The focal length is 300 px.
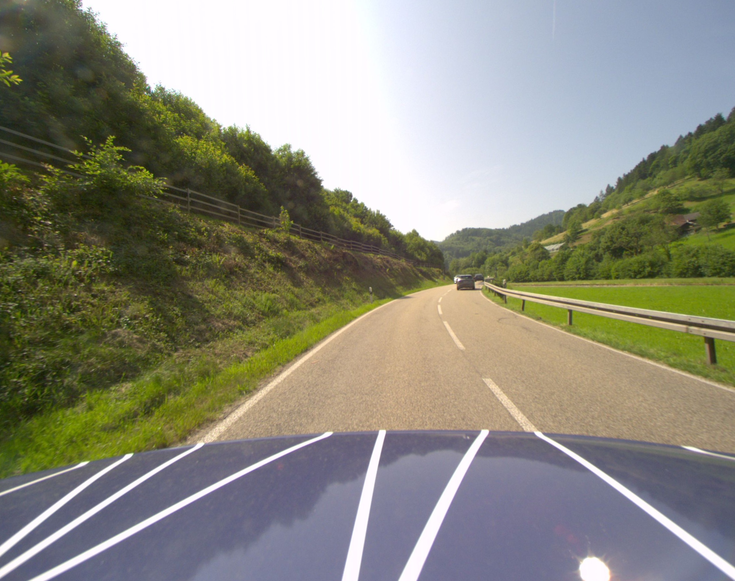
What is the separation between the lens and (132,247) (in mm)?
7467

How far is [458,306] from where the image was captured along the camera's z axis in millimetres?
16669

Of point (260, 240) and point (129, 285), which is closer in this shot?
point (129, 285)

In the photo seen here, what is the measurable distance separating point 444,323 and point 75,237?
33.2 feet

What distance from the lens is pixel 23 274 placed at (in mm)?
4952

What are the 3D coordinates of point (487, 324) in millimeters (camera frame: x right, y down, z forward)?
(4156, 1162, 10295)

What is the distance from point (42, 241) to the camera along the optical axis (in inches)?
231

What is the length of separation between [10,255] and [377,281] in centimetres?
2034

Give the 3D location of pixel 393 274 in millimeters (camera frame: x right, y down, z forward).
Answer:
(2792, -1678, 31367)

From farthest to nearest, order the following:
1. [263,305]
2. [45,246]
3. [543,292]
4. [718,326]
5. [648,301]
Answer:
[543,292] → [648,301] → [718,326] → [263,305] → [45,246]

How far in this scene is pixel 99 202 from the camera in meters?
7.86

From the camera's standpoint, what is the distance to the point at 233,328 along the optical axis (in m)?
7.40

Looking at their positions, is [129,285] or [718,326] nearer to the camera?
[129,285]

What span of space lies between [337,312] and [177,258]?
6.38 m

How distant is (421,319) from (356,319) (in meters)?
2.57

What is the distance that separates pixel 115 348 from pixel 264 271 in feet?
24.2

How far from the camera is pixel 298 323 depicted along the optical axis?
32.1ft

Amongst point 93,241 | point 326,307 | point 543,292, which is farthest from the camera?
point 543,292

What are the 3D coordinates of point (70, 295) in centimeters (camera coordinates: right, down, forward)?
(-487, 8, 527)

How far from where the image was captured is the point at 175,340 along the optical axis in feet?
19.1

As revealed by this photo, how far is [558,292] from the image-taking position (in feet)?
177

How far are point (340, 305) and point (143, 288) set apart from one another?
863 cm

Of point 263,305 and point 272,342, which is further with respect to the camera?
point 263,305
